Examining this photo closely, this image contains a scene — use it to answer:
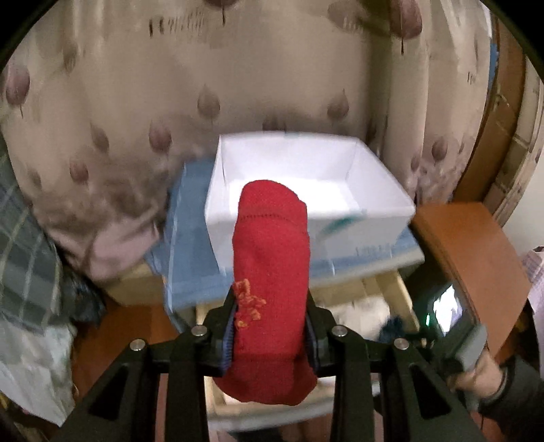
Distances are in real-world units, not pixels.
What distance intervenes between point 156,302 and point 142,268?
0.750 ft

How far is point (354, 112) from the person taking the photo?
0.41 meters

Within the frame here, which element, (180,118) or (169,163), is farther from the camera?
(169,163)

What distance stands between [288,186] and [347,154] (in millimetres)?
154

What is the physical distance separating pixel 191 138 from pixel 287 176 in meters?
0.26

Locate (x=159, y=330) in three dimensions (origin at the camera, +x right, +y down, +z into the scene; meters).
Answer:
(-0.406, 0.360, 0.644)

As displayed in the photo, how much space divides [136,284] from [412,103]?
0.91 m

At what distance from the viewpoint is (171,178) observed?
0.54m

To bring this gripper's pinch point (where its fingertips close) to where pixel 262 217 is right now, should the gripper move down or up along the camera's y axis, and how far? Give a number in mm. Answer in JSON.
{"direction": "up", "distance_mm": 44}

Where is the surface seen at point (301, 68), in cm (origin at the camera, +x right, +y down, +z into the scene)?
(6.7, -33.3, 32.1)

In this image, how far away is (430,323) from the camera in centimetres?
18.1

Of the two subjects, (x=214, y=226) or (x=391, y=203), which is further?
(x=391, y=203)

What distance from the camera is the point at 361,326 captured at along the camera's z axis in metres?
0.30

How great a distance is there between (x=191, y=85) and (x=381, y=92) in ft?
1.41

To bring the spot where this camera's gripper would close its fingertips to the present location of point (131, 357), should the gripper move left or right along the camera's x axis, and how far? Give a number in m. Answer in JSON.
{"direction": "left", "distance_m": 0.051}

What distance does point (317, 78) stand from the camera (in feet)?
1.11

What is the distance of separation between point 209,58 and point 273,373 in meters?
0.47

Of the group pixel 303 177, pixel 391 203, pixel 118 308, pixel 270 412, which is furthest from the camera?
pixel 118 308

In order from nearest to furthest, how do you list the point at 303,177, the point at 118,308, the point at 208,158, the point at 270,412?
1. the point at 270,412
2. the point at 303,177
3. the point at 208,158
4. the point at 118,308

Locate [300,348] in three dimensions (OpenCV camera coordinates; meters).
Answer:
(0.015, 0.054, 0.087)

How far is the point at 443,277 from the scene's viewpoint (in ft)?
1.02

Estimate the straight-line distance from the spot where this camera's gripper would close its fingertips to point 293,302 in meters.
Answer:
0.04

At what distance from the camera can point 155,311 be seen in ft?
2.26

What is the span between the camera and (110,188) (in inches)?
18.42

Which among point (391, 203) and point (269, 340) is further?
point (391, 203)

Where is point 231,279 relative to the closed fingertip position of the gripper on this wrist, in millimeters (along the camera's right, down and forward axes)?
(-55, 33, 172)

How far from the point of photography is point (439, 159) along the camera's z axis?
0.49 metres
